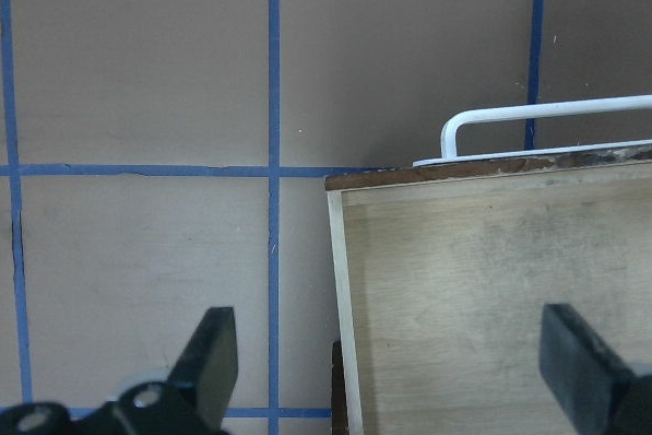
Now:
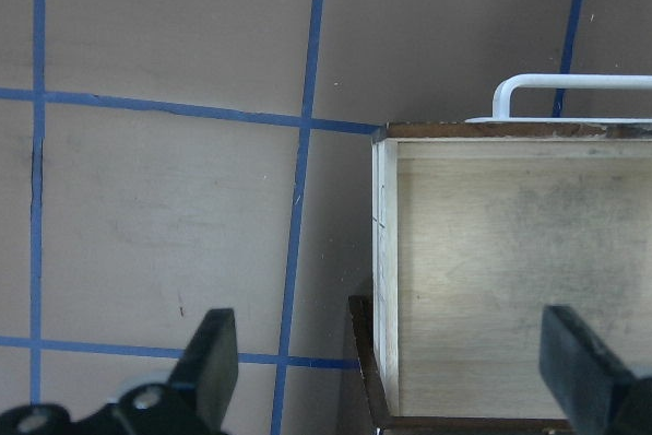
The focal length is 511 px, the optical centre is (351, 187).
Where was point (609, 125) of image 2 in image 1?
[561, 154]
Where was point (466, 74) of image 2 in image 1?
[431, 108]
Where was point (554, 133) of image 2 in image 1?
[498, 170]
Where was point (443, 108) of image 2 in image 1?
[412, 144]
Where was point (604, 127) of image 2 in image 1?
[552, 158]
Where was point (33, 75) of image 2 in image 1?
[7, 151]
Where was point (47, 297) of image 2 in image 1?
[36, 366]
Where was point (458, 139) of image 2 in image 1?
[400, 184]
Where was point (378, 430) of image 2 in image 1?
out of view
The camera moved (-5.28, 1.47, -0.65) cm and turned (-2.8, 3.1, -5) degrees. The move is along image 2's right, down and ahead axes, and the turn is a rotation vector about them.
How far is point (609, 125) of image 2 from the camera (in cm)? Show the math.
Match in image 1: (561, 154)
Lens distortion: small
With the camera's turn undone = (561, 154) rotated by (2.8, -3.1, 5) degrees = (533, 147)
Disparity in x = 533 − 609 = -76 px
Pixels from centre = 533 − 351 = 182 px
Depth = (focal length × move right − pixels from centre × move ahead) ÷ disparity = (511 × (-5.28) − 182 × (-0.65)) ÷ (-76) = (-2698.08 − (-118.3)) ÷ (-76) = -2579.78 ÷ (-76) = 33.9 cm
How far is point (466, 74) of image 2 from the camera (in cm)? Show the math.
Match in image 1: (431, 108)
Lens distortion: small
With the camera's turn undone = (431, 108) rotated by (2.8, -3.1, 5) degrees = (411, 89)
Disparity in x = 411 − 466 = -55 px
Pixels from centre = 411 − 351 = 60 px
Depth = (focal length × move right − pixels from centre × move ahead) ÷ disparity = (511 × (-5.28) − 60 × (-0.65)) ÷ (-55) = (-2698.08 − (-39)) ÷ (-55) = -2659.08 ÷ (-55) = 48.3 cm
